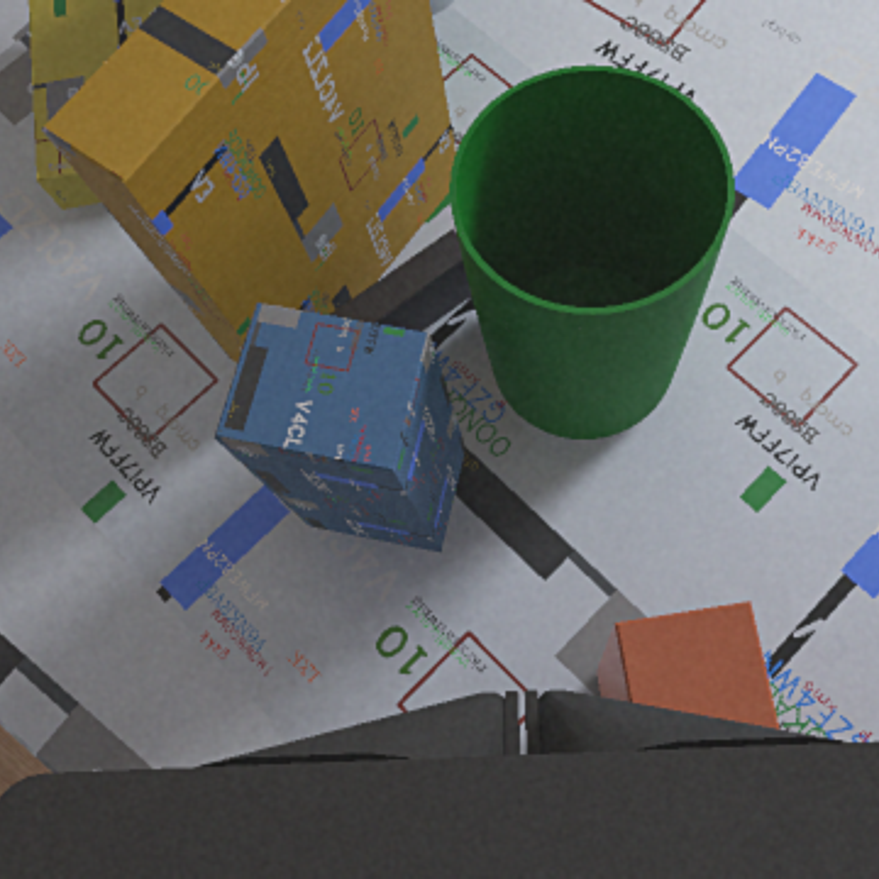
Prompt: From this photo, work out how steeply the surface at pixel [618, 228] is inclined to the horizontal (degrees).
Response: 88°

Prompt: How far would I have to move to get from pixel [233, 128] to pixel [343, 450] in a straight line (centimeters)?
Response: 10.2 centimeters

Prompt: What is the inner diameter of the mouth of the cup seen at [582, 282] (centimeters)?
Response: 8.3 centimeters

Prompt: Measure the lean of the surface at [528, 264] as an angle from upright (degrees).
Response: 3°

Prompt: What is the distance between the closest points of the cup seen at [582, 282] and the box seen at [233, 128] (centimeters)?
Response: 5.1 centimeters

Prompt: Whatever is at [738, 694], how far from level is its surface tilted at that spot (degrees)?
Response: 0°

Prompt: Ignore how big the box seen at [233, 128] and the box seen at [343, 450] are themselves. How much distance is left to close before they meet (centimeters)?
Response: 2.7 centimeters

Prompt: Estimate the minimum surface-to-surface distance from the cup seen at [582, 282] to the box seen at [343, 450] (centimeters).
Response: 2.3 centimeters

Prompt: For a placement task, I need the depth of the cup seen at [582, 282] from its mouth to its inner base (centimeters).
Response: 12.6 centimeters

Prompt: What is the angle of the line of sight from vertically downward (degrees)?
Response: 19°

